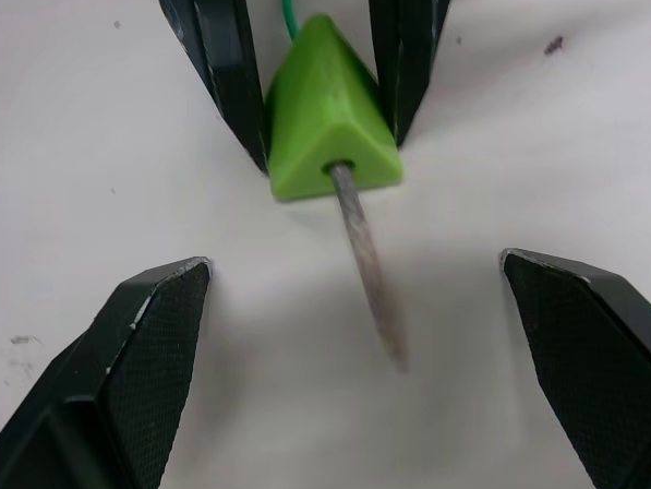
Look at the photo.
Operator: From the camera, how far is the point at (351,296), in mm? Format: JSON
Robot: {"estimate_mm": 102}
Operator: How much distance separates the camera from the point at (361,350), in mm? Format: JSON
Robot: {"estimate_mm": 100}
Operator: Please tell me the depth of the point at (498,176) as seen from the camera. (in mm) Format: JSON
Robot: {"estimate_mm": 107}
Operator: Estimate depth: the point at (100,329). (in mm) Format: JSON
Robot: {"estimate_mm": 64}
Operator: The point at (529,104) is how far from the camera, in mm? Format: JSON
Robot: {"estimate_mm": 111}
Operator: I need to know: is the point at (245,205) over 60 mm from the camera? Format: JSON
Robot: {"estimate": true}
